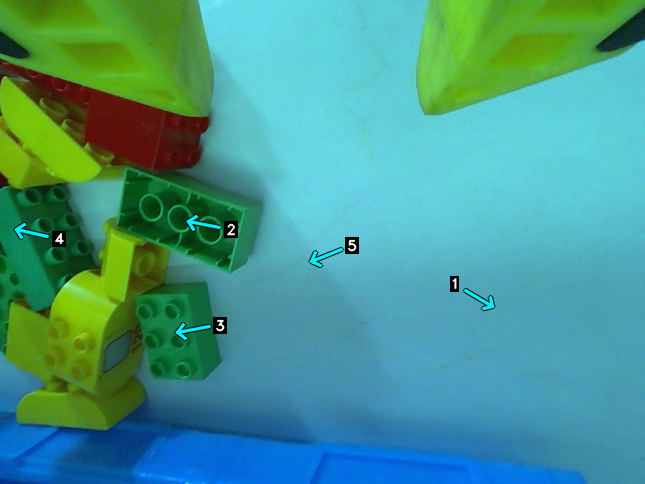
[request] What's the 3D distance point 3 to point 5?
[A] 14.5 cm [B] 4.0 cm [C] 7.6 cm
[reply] [C] 7.6 cm
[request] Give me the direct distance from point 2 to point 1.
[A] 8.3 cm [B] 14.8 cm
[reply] [B] 14.8 cm
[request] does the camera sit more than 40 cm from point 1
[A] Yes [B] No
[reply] [B] No
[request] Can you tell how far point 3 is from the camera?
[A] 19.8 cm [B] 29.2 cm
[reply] [A] 19.8 cm
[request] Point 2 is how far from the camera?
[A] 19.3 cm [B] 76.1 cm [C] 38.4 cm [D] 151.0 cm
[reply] [A] 19.3 cm
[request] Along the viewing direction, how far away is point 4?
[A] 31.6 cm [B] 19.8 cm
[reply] [B] 19.8 cm
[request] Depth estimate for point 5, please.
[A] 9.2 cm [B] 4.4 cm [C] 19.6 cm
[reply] [C] 19.6 cm
